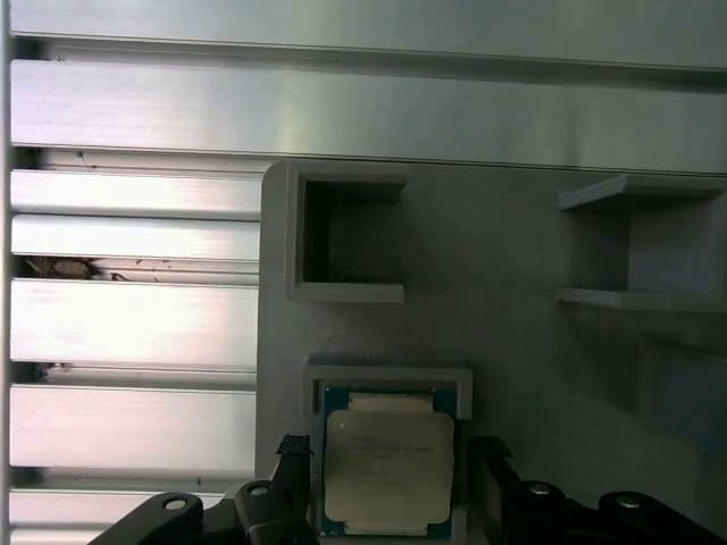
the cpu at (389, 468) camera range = 14.9 centimetres.
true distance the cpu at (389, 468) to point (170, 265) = 10.7 centimetres.
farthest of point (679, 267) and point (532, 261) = Point (532, 261).
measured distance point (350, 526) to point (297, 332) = 6.8 centimetres.
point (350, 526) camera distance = 15.1 centimetres.
